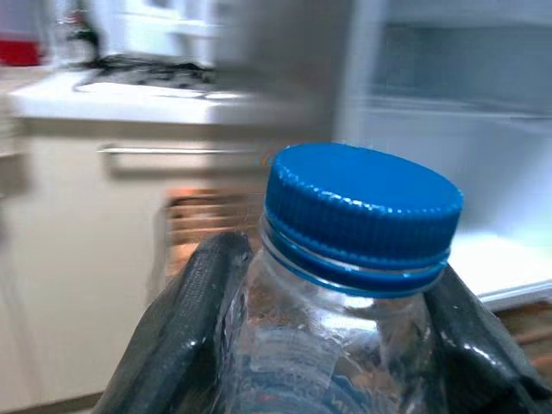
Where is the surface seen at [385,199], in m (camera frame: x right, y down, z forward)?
(0.017, -0.002, 0.057)

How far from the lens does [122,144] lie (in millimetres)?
596

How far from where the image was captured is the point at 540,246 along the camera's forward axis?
1.443ft

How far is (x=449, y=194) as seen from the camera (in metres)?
0.064

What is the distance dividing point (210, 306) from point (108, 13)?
110.0 centimetres

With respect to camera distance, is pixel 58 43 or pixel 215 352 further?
pixel 58 43

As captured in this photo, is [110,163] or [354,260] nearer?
[354,260]

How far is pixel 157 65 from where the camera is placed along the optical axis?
2.848ft

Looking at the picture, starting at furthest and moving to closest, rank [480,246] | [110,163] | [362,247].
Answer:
[110,163] > [480,246] > [362,247]

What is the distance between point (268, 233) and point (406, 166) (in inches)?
1.32

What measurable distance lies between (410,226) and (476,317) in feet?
0.086

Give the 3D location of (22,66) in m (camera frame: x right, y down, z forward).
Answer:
(-0.635, -0.353, 0.856)

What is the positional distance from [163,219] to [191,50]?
47.3 centimetres

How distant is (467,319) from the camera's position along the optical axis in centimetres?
6.5

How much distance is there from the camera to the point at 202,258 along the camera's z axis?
0.242 feet

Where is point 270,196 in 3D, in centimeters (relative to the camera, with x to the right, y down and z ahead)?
(-0.2, -0.2, 6.5)

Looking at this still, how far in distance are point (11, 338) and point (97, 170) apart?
393 mm

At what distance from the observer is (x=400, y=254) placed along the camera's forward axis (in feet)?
0.187

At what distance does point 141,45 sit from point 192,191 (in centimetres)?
46.0

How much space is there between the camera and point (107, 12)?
3.004ft

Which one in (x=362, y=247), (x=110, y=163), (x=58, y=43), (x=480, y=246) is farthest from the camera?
(x=58, y=43)

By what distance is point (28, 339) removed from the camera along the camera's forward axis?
2.274ft

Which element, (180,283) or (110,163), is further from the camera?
(110,163)
